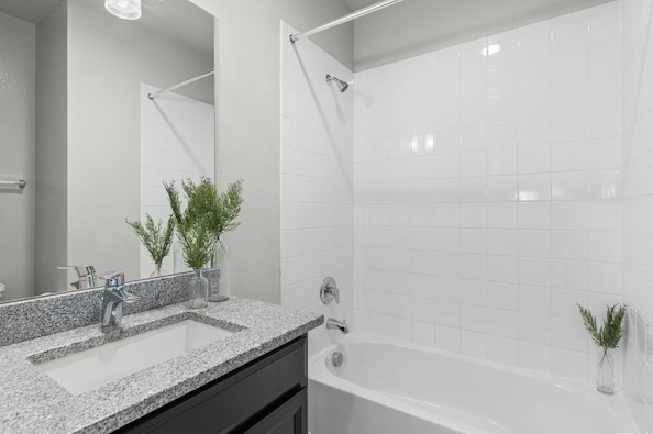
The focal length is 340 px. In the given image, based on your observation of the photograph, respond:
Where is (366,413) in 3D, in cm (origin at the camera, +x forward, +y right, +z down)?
(161, 19, 92)

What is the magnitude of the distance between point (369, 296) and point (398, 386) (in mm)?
600

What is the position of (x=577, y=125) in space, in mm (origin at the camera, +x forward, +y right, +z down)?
(1773, 1325, -481)

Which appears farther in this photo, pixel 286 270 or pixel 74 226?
pixel 286 270

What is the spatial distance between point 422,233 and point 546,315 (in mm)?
818

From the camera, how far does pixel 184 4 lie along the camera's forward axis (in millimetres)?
1365

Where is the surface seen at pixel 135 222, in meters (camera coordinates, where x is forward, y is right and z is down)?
(1.23, -0.67, 0.02)

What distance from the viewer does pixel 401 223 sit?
2.33 metres

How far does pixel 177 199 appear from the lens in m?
1.34

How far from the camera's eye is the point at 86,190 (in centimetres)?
109

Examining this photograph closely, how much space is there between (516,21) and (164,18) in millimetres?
1842

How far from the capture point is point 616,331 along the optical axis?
1613mm

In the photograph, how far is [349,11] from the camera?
245 cm

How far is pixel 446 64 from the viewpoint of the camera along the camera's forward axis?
84.2 inches

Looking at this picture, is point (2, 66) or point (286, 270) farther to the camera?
point (286, 270)

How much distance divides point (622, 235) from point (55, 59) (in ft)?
7.98

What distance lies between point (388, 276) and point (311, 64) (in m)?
1.47

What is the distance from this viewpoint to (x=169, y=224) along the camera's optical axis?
1.31 metres

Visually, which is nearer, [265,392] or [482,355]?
[265,392]

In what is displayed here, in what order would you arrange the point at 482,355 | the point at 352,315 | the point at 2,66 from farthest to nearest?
the point at 352,315 > the point at 482,355 > the point at 2,66

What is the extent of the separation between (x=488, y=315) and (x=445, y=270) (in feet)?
1.15

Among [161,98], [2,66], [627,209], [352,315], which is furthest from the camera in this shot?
[352,315]

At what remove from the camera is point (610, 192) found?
1.70 metres
